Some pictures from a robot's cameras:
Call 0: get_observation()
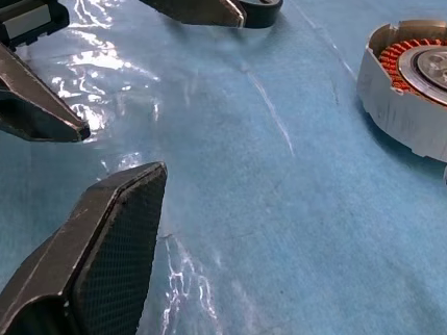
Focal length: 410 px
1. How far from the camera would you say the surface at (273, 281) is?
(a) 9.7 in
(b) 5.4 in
b
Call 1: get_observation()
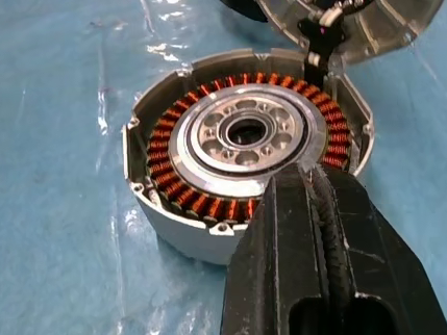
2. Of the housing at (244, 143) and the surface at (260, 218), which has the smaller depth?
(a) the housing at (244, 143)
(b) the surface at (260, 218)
b
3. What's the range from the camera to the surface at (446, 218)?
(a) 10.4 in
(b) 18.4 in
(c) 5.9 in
c
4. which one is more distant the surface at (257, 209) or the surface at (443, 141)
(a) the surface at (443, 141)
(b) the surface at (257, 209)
a
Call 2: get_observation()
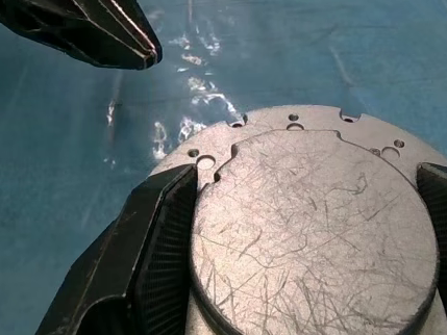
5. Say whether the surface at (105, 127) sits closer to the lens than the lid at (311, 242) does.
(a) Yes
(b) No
b
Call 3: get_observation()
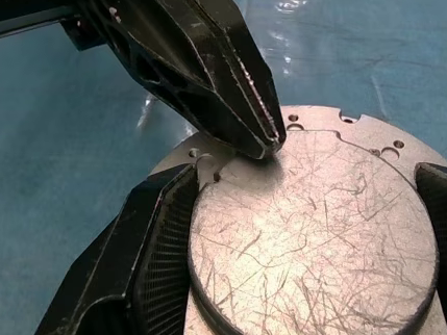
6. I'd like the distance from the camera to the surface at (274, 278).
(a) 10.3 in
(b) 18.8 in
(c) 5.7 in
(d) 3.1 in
d
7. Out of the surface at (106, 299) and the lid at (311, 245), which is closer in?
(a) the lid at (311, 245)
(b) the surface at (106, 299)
b
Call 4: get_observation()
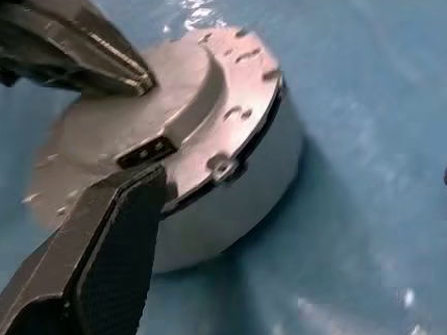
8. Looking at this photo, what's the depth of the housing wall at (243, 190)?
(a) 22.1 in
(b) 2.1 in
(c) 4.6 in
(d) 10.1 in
c
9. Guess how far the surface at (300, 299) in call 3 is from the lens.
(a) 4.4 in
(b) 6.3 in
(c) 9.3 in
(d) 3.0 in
d
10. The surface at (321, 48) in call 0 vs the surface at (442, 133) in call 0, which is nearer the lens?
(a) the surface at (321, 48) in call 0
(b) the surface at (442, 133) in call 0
b
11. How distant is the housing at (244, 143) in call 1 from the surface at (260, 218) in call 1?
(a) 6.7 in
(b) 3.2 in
b
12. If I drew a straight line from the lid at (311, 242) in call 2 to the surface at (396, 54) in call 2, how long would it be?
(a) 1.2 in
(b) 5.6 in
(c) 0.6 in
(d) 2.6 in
b
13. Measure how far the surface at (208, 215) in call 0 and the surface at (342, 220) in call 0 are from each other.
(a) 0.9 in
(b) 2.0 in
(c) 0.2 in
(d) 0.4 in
b
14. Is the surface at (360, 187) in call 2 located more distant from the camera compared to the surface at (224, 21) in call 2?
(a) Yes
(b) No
b
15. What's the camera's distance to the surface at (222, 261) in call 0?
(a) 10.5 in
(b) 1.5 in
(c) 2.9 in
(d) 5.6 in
d
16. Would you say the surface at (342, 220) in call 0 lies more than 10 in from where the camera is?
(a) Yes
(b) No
b
